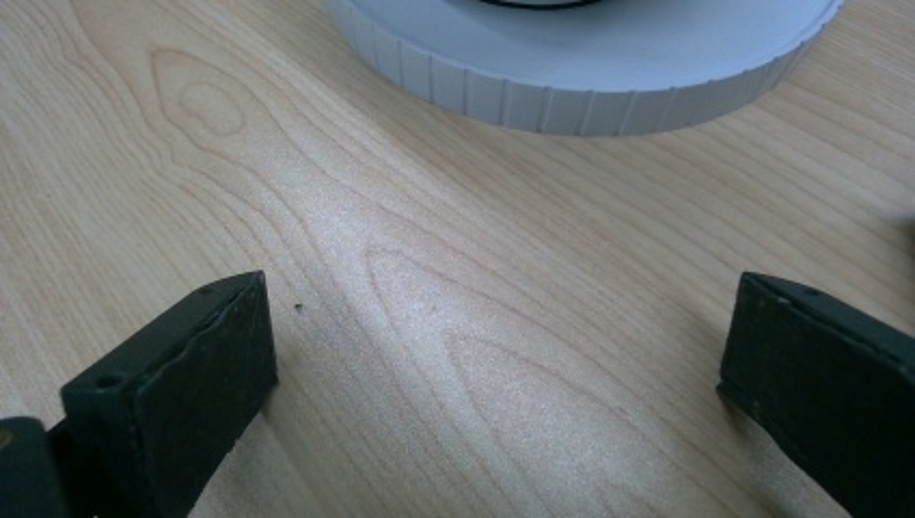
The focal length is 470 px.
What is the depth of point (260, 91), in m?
0.132
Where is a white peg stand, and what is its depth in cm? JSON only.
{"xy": [611, 67], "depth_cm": 11.7}
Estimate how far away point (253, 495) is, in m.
0.086
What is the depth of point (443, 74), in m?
0.120
